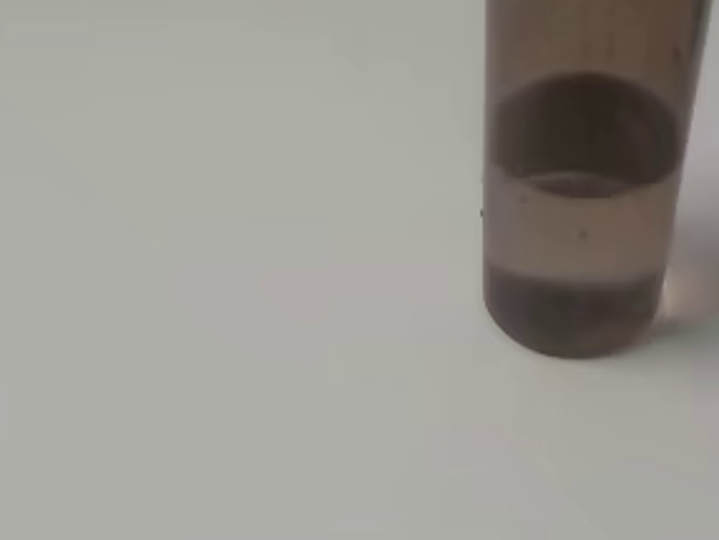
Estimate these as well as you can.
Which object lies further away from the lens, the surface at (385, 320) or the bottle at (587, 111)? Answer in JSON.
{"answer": "surface at (385, 320)"}
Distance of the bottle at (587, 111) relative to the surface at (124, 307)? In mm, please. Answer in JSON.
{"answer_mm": 179}
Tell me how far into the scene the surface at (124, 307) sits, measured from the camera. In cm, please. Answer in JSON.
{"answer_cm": 52.9}
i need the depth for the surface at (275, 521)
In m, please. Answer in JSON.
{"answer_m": 0.459}
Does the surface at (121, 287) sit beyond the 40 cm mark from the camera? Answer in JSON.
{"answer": true}
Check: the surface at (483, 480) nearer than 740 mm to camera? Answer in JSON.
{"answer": true}
